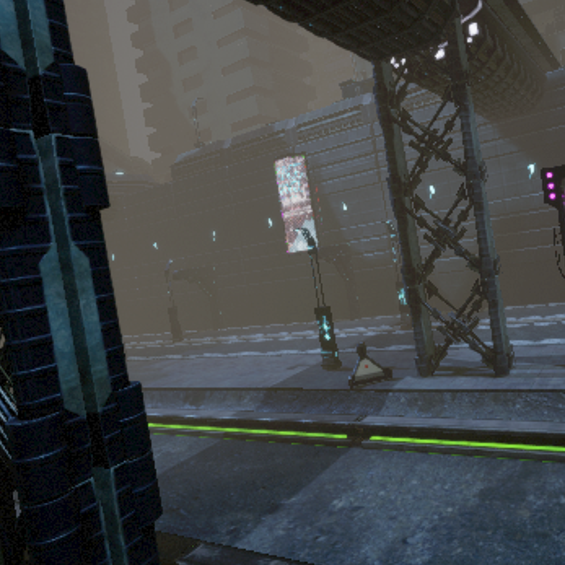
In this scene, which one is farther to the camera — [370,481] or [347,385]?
[347,385]

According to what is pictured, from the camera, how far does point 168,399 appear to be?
22.6 meters

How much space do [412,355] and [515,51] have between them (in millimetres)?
12912

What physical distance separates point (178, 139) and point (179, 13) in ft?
44.5

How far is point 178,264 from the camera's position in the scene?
141 feet

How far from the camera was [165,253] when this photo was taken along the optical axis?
145ft

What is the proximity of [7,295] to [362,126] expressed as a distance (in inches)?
1188

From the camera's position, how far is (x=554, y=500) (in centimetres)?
1018

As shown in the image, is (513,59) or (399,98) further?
(513,59)

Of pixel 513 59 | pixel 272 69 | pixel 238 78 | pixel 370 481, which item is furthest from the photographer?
pixel 272 69

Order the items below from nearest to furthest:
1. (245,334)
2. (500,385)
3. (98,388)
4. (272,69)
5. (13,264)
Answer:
1. (13,264)
2. (98,388)
3. (500,385)
4. (245,334)
5. (272,69)

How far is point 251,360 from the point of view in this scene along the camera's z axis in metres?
25.6

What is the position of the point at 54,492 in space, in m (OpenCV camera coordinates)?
(-1.79, 1.67, 4.49)

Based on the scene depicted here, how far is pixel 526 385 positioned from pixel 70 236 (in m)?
13.3

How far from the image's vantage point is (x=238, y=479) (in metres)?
14.6

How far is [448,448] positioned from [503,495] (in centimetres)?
256

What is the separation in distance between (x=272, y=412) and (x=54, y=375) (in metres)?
13.6

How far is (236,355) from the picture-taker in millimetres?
27756

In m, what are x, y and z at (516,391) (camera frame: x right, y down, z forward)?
(6.60, 3.06, 14.03)

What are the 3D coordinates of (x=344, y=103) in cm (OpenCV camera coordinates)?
(407, -1158, 3297)

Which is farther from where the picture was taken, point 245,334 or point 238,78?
point 238,78

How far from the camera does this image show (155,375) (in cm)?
2640

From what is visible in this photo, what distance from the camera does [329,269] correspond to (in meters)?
34.4
